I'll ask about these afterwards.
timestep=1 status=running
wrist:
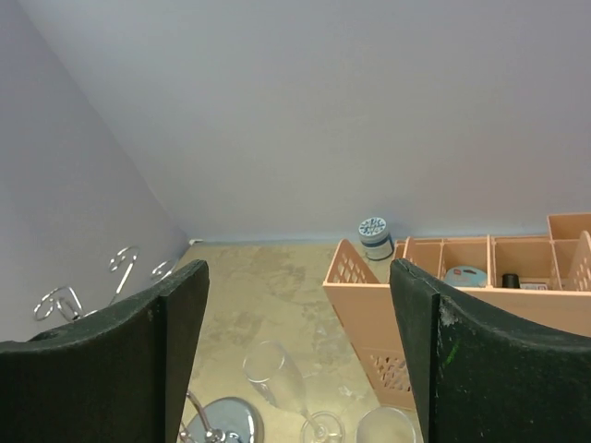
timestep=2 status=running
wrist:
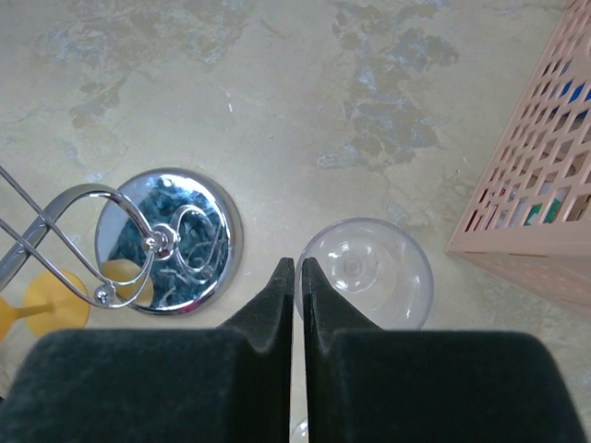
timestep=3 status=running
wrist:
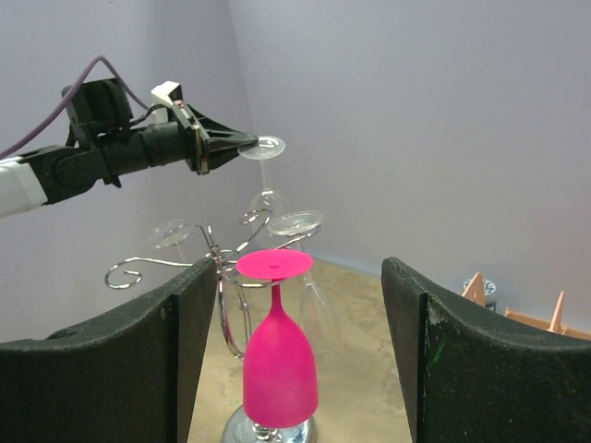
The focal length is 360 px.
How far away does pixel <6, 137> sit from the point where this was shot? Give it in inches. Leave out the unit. 25.0
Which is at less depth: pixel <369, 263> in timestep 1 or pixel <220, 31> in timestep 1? pixel <220, 31> in timestep 1
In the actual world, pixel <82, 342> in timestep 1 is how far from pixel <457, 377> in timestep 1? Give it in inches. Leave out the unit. 3.2
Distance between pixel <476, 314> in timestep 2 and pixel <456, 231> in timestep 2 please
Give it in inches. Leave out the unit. 3.1
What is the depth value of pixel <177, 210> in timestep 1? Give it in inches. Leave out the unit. 42.3
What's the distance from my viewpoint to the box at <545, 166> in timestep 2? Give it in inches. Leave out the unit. 8.7
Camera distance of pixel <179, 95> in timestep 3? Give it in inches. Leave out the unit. 22.2
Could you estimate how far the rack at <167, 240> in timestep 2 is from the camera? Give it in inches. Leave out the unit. 13.3
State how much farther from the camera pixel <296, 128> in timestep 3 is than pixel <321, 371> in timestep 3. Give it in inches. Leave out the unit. 10.5
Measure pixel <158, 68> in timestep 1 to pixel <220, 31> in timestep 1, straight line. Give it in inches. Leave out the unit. 7.4
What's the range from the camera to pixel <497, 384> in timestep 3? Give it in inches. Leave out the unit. 2.4
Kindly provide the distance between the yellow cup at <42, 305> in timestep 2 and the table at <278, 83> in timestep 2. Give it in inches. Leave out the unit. 12.7
